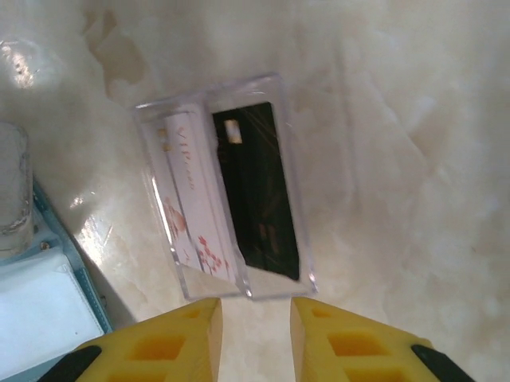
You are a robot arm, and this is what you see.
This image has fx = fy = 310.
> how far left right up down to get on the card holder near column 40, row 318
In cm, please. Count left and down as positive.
13.5, 8.3
